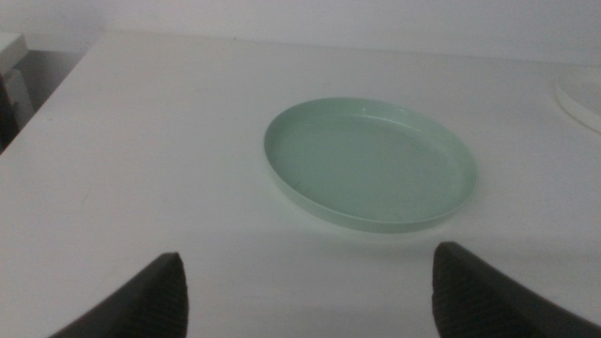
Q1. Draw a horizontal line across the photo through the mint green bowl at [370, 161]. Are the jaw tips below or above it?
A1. In the photo, the jaw tips are below the mint green bowl at [370, 161].

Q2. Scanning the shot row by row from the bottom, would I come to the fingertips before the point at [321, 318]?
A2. No.

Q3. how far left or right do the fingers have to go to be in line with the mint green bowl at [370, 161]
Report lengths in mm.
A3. From here, 59 mm to the right.

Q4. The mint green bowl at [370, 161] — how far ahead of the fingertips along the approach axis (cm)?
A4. It's 26 cm.

